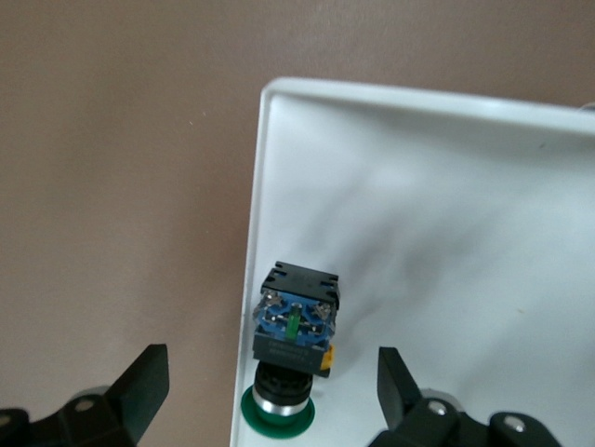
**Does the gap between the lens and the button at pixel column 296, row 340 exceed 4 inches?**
yep

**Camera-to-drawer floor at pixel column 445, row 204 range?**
~9.2 inches

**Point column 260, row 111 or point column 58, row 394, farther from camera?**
point column 58, row 394

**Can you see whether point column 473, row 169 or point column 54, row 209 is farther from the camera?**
point column 54, row 209

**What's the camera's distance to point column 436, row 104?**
~8.5 inches

